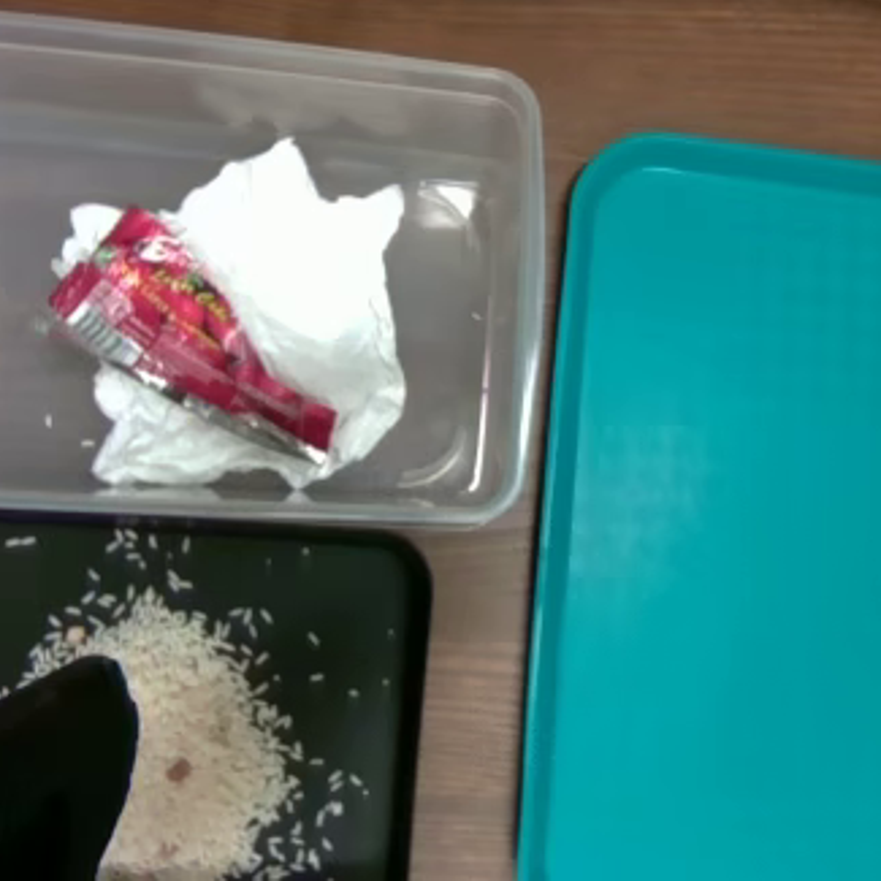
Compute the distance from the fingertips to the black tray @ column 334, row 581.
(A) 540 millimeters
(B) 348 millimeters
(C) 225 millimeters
B
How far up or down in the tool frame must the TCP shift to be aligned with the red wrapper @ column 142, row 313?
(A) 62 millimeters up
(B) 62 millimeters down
B
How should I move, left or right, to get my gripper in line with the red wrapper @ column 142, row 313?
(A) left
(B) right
A
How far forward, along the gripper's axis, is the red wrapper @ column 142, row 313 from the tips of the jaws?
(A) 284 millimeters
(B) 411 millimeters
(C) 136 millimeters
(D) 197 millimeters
A
